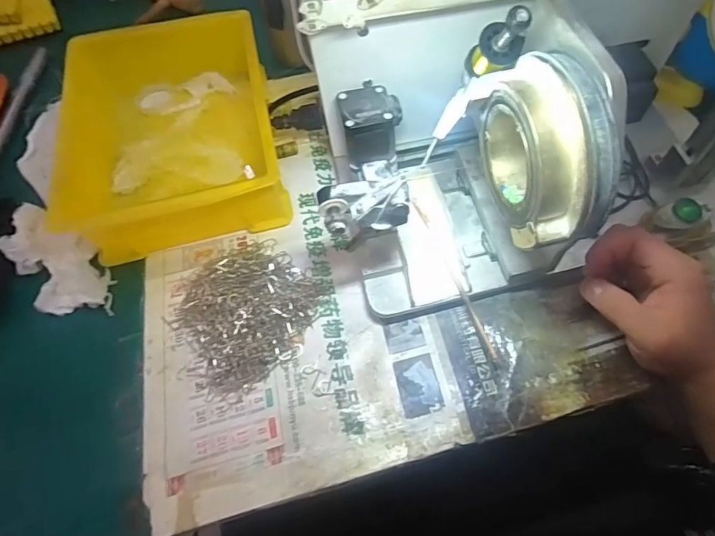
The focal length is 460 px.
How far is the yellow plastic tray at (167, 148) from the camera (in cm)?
44.6
